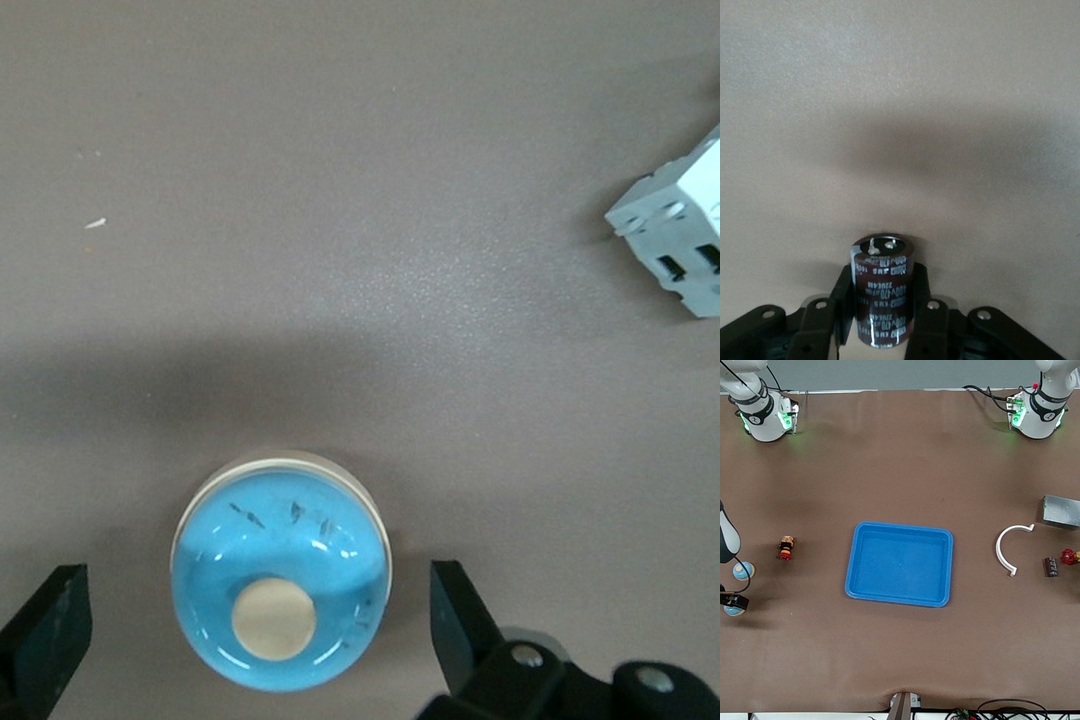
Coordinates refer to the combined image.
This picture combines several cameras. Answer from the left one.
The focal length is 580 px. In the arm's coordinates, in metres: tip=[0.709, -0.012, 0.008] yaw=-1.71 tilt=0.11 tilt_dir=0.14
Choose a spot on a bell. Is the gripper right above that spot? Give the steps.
Bell: pixel (281, 572)
Spot straight below the gripper: (259, 573)
Error right in the image: about 0.007 m
Error up in the image: about 0.009 m
Image right, in the arm's axes = (cos(yaw), sin(yaw)) = (cos(-1.71), sin(-1.71)) = (-0.139, -0.990)
Image up, in the arm's axes = (-sin(yaw), cos(yaw)) = (0.990, -0.139)
Move = error right * image right + error up * image up = 0.007 * (-0.139, -0.990) + 0.009 * (0.990, -0.139) = (0.008, -0.008) m
New position = tip + move = (0.709, -0.012) + (0.008, -0.008) = (0.717, -0.020) m
Distance to move = sqrt(0.008^2 + (-0.008)^2) = 0.011 m
Lined up (within 0.02 m)? 0.011 < 0.02, so yes
